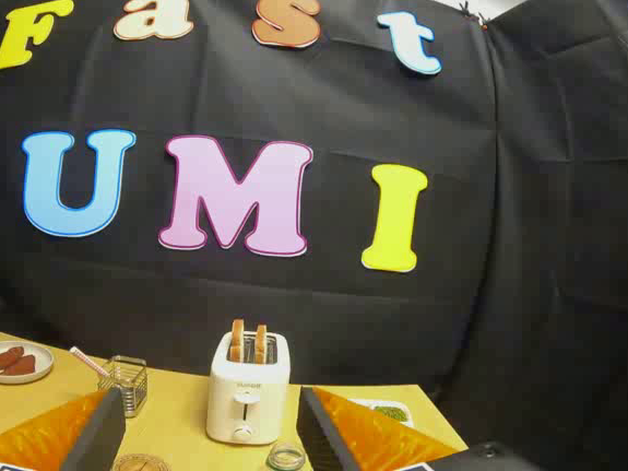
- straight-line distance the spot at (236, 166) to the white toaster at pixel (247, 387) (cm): 58.3
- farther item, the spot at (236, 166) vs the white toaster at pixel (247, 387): spot at (236, 166)
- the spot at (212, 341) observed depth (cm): 81.0
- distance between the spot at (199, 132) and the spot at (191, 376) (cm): 67.2
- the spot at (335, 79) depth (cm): 89.9
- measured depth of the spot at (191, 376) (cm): 71.3
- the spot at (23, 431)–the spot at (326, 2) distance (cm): 125.4
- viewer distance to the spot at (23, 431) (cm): 6.9
